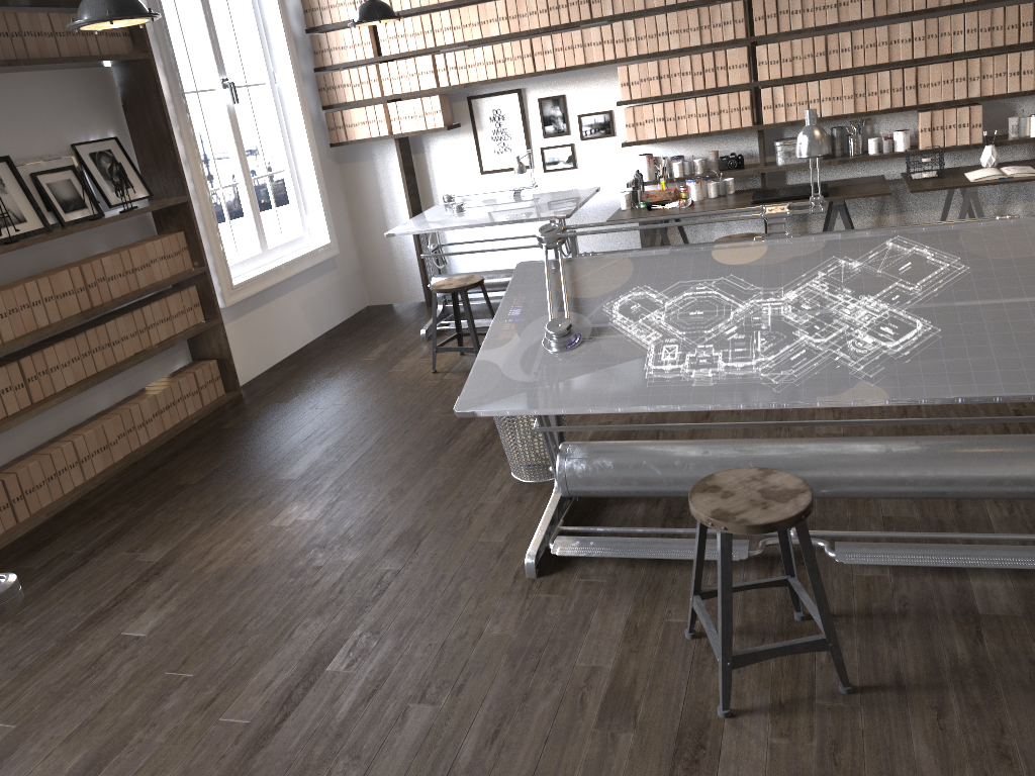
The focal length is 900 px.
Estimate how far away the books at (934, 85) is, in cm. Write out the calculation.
Edges: (935, 63), (936, 102)
Physical span ≈ 23.9 cm
Span in the image = √((936 − 935)² + (102 − 63)²) = 39 px
Depth = focal length × physical span ÷ span in the image = 900 × 23.9 ÷ 39 = 551.5 cm
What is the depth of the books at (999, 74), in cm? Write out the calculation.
Edges: (999, 54), (1000, 94)
Physical span ≈ 24.0 cm
Span in the image = √((1000 − 999)² + (94 − 54)²) = 40 px
Depth = focal length × physical span ÷ span in the image = 900 × 24.0 ÷ 40 = 540.0 cm
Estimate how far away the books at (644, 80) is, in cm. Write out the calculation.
Edges: (642, 62), (645, 97)
Physical span ≈ 23.3 cm
Span in the image = √((645 − 642)² + (97 − 62)²) = 35 px
Depth = focal length × physical span ÷ span in the image = 900 × 23.3 ÷ 35 = 599.1 cm
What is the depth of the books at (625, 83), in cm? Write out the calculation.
Edges: (621, 65), (626, 100)
Physical span ≈ 23.6 cm
Span in the image = √((626 − 621)² + (100 − 65)²) = 35 px
Depth = focal length × physical span ÷ span in the image = 900 × 23.6 ÷ 35 = 606.9 cm
